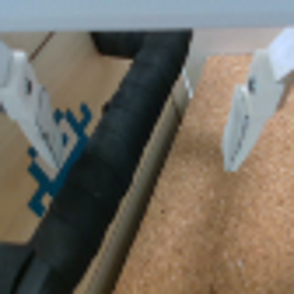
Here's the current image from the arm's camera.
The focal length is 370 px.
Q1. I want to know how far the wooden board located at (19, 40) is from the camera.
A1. 23.2 cm

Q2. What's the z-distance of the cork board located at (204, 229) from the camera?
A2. 32.2 cm

